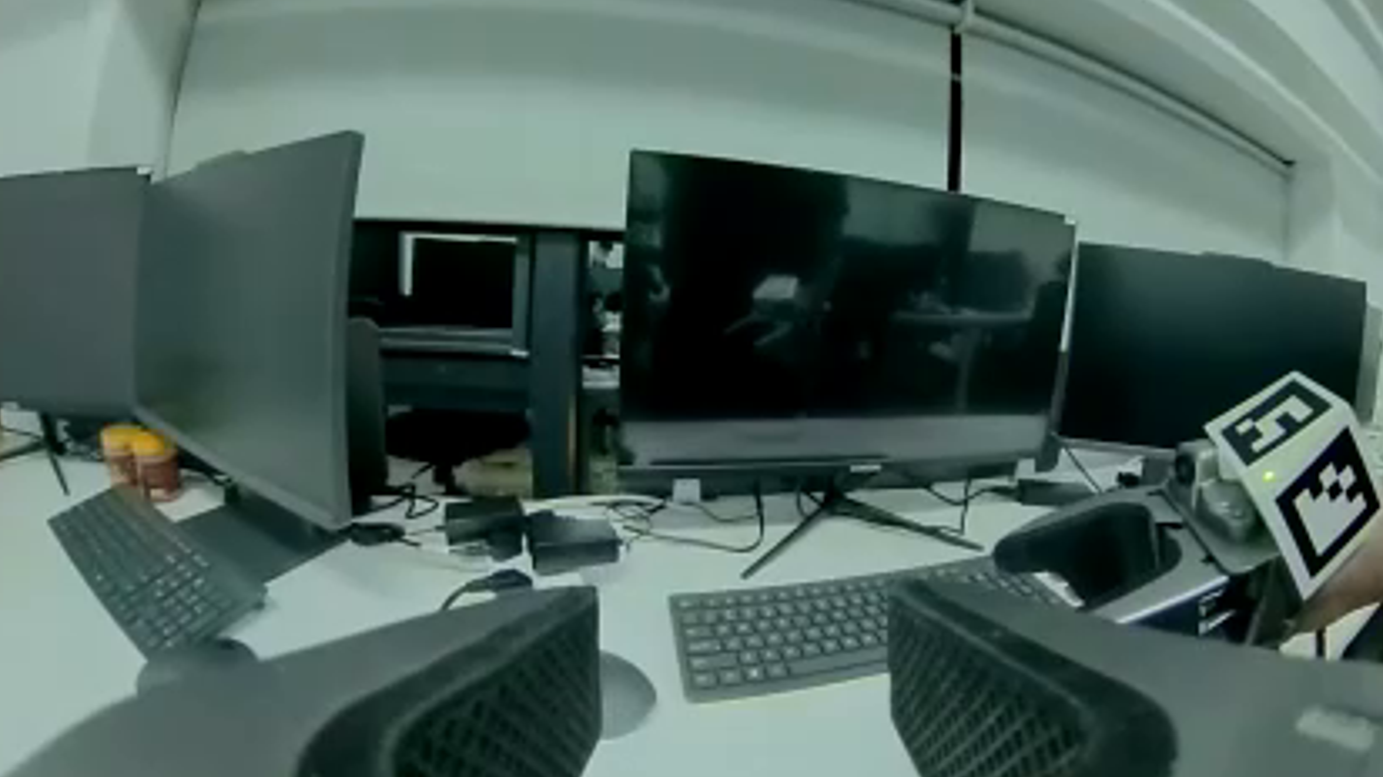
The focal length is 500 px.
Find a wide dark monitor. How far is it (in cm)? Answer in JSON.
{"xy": [815, 326], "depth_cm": 58.5}
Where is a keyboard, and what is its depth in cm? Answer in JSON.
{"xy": [778, 638], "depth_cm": 42.7}
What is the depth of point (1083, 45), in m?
1.07
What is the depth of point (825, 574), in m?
0.56
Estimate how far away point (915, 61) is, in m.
1.03
